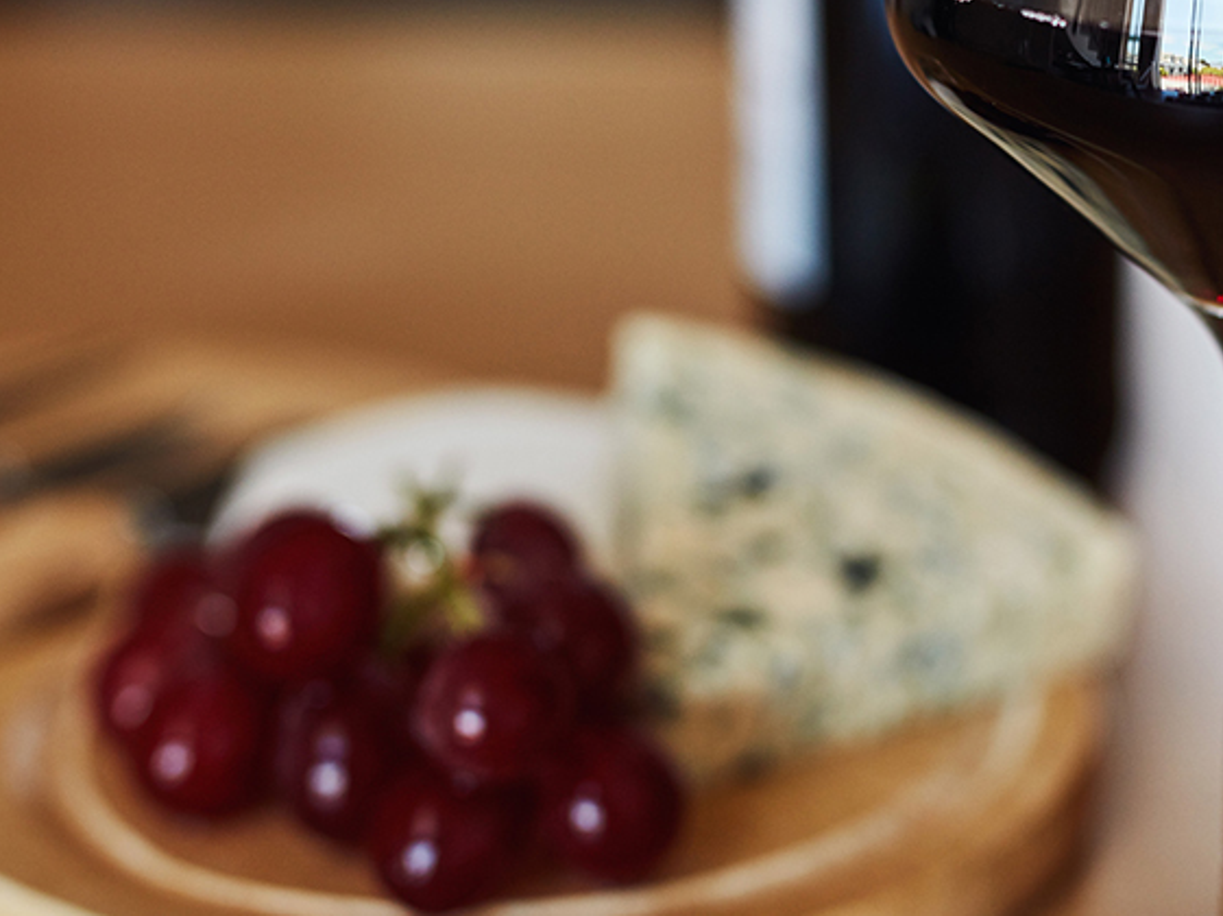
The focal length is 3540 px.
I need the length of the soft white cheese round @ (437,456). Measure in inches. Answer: Roughly 3 inches.
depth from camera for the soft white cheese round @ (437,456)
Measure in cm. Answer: The depth is 67 centimetres.
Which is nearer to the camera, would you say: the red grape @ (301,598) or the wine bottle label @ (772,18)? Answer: The red grape sits closer.
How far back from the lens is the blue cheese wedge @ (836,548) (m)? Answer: About 0.65 metres from the camera.
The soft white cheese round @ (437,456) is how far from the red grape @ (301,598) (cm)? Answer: About 9 centimetres apart.
